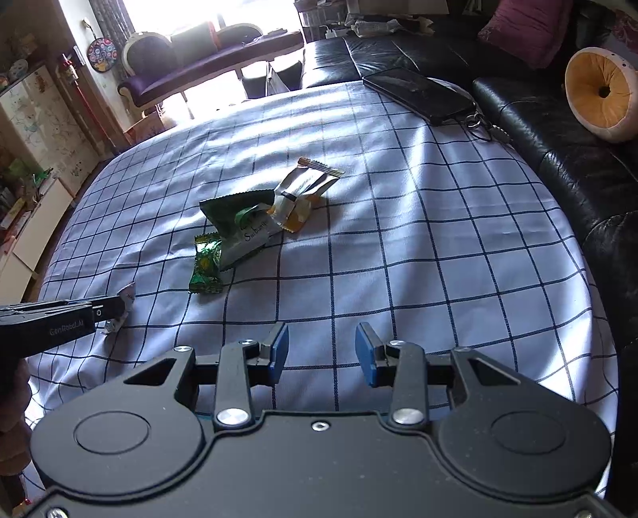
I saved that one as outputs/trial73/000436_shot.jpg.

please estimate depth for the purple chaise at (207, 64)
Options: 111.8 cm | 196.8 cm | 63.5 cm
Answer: 196.8 cm
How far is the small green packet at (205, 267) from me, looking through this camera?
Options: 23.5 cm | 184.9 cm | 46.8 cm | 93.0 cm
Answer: 23.5 cm
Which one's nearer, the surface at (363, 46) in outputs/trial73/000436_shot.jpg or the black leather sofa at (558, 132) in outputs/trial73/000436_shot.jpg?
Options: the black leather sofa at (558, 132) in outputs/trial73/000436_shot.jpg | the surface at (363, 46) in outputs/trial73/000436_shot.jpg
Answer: the black leather sofa at (558, 132) in outputs/trial73/000436_shot.jpg
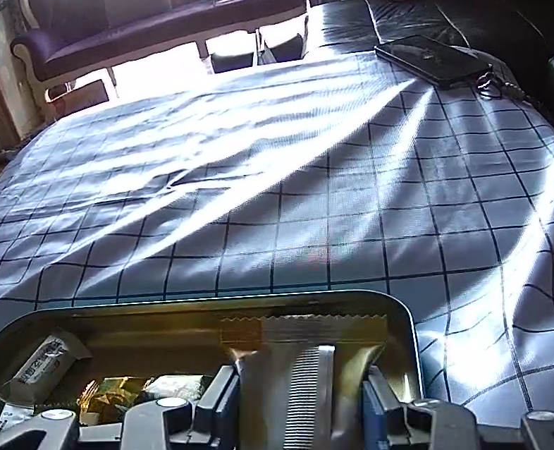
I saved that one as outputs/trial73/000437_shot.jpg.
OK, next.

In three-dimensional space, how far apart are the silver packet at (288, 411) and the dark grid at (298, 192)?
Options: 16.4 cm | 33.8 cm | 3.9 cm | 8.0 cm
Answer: 33.8 cm
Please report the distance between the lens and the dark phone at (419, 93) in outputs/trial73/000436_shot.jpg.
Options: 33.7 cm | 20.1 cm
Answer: 33.7 cm
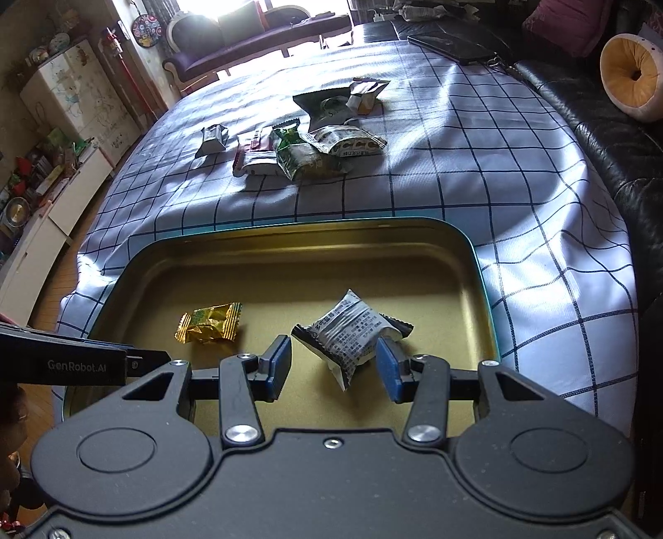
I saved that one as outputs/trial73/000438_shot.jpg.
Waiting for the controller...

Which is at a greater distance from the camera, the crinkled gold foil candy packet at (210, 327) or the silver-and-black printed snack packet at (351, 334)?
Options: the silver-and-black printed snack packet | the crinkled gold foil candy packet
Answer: the crinkled gold foil candy packet
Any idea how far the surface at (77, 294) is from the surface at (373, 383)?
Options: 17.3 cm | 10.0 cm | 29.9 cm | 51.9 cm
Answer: 29.9 cm
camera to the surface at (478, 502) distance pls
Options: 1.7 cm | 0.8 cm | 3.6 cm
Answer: 3.6 cm
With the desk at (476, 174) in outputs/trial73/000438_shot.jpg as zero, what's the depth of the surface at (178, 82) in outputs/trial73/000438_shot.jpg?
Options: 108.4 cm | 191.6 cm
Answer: 191.6 cm
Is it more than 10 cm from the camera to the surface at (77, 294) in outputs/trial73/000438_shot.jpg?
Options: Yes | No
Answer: Yes
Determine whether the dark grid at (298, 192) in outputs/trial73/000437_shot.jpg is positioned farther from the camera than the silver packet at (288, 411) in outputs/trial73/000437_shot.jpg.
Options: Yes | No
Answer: Yes
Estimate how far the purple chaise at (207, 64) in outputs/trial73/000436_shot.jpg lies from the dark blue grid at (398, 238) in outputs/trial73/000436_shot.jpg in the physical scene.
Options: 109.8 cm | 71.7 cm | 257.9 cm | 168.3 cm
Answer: 257.9 cm
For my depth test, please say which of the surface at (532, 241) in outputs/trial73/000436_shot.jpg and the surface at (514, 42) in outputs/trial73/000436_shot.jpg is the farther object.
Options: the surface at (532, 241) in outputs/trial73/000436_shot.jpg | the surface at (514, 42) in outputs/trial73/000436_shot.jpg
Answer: the surface at (514, 42) in outputs/trial73/000436_shot.jpg
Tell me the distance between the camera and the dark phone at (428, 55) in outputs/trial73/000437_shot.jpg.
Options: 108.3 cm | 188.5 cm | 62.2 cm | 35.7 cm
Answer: 62.2 cm
